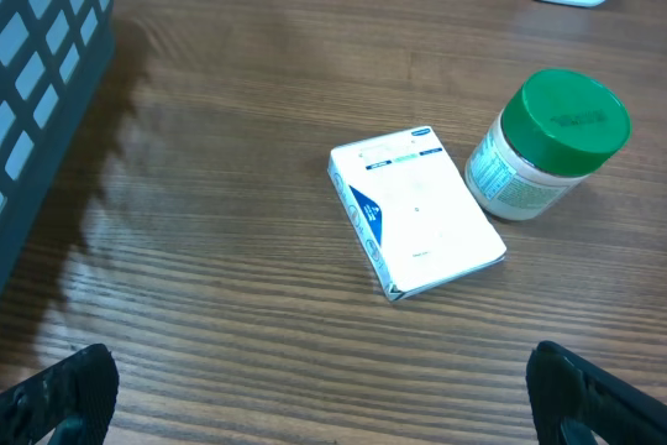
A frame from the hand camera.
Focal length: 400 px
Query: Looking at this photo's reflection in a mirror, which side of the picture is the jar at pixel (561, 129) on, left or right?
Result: Left
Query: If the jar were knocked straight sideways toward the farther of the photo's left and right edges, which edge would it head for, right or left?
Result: Left
